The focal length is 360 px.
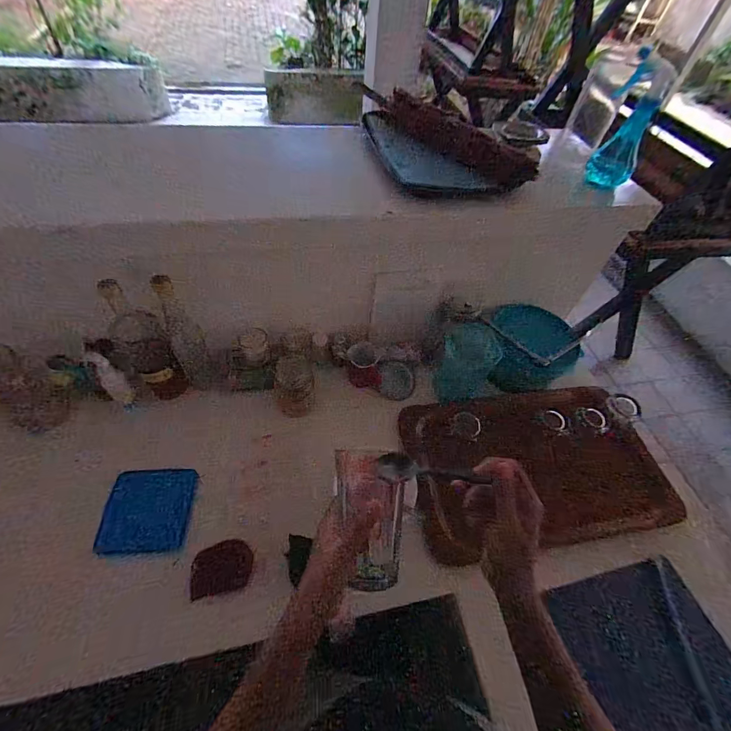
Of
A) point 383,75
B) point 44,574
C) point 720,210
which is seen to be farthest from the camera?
point 383,75

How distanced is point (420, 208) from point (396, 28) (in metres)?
1.99

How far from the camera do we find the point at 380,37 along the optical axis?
6.637ft

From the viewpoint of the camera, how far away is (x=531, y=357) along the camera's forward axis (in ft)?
2.46

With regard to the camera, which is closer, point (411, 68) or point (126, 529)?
point (126, 529)

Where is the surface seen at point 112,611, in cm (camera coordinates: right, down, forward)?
(-39.6, 38.6, 56.2)

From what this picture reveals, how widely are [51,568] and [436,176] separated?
951 mm

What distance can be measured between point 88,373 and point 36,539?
0.28 meters

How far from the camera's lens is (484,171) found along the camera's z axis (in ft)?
2.24

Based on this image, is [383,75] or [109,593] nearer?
[109,593]

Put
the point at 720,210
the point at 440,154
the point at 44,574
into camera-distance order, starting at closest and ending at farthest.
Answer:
the point at 44,574 < the point at 440,154 < the point at 720,210

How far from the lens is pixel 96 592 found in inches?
22.18

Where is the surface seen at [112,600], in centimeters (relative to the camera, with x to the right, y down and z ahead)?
(-40.2, 37.3, 57.0)

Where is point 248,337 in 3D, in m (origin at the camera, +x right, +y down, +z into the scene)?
(-0.244, -0.058, 0.751)

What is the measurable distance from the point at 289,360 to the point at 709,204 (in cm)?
160.4

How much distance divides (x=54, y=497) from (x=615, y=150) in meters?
1.19

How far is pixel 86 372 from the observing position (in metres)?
0.67

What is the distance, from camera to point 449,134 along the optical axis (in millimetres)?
683

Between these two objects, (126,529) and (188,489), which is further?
(188,489)

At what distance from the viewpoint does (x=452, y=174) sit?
2.305ft

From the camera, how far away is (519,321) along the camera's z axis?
757 mm

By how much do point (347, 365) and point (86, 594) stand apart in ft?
1.94

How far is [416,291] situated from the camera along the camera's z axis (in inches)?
31.29
